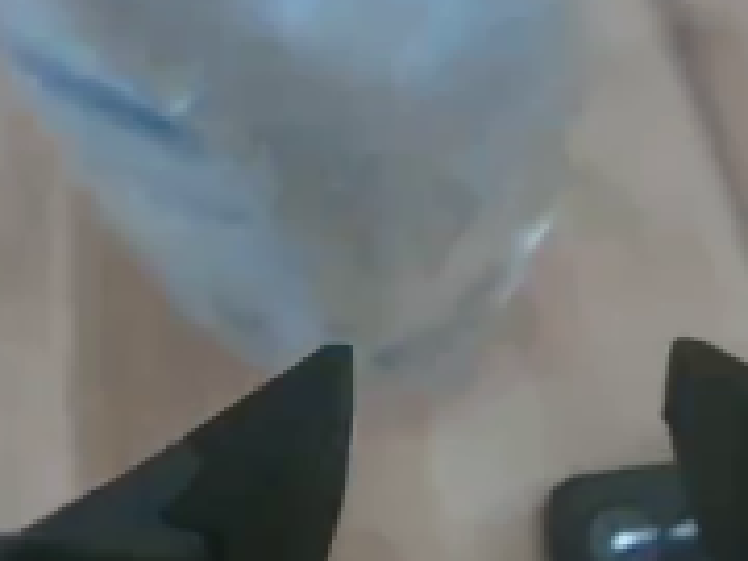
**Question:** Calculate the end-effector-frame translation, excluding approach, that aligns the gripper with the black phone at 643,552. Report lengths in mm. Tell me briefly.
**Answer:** Shift 34 mm right and 63 mm down.

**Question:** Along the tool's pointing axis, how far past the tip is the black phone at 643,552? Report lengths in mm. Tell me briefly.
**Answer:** 32 mm.

